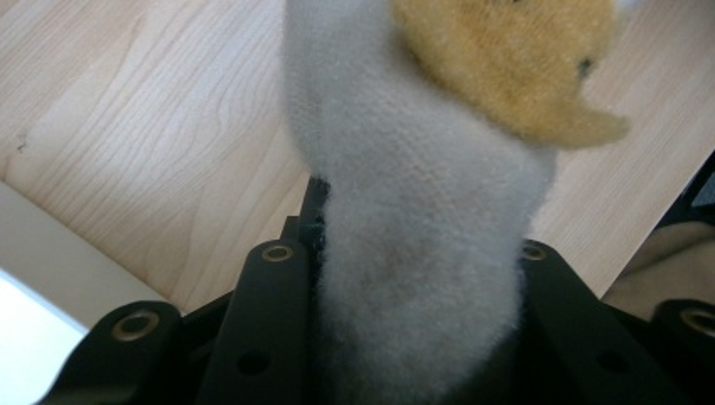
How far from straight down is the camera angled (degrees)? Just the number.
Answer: 7
